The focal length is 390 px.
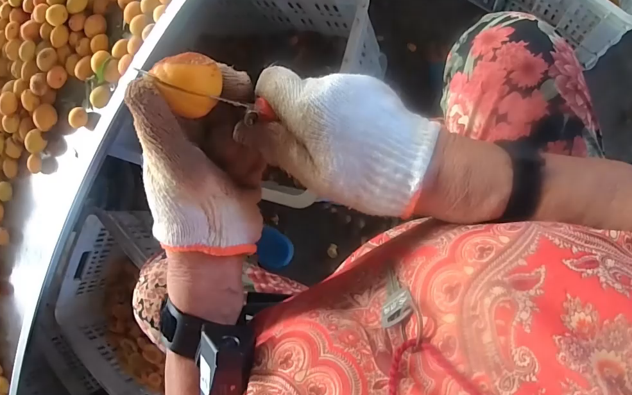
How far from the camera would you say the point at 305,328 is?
23.8 centimetres

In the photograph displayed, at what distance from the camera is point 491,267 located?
188mm

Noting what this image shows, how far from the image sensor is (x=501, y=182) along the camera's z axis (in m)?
0.218

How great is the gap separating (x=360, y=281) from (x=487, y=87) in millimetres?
203

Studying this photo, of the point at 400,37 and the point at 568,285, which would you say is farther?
the point at 400,37

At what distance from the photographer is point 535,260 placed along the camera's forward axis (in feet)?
0.585

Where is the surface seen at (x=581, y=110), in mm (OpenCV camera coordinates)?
(237, -75, 289)

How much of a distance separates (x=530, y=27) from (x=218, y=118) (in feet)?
0.906

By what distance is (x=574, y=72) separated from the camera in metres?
0.285

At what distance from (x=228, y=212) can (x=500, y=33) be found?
27.1cm

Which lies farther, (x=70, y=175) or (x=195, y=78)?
(x=70, y=175)

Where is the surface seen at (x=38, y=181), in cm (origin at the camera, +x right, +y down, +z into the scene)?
(-51.0, -2.0, 59.0)

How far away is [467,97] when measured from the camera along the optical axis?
34.0cm

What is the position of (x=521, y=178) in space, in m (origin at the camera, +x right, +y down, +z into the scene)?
(0.130, -0.011, 0.225)

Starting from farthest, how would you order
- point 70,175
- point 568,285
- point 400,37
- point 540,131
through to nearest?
point 400,37 > point 70,175 > point 540,131 > point 568,285

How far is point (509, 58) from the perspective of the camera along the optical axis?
29.4cm

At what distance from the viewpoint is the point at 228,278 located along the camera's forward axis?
0.263 meters

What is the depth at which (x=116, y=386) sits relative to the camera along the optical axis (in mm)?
752

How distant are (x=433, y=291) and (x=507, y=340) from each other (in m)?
0.054

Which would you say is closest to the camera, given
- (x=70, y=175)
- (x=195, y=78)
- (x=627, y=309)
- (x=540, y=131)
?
(x=627, y=309)

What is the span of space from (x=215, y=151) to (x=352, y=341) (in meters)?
0.147

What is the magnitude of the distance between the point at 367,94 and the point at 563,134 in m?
0.194

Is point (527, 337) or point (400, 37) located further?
point (400, 37)
